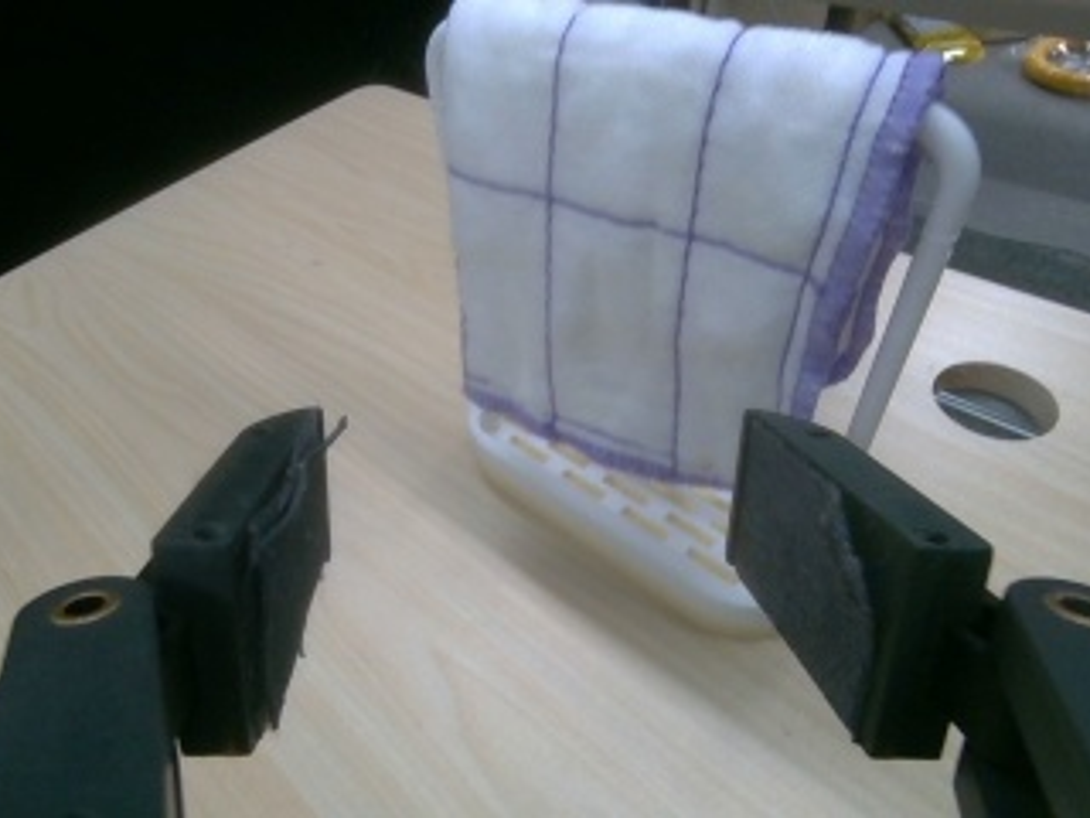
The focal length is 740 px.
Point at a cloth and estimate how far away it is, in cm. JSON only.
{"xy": [682, 144], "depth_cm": 17.8}
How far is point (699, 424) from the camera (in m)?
0.218
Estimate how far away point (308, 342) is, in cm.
43.1
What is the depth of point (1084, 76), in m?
1.613
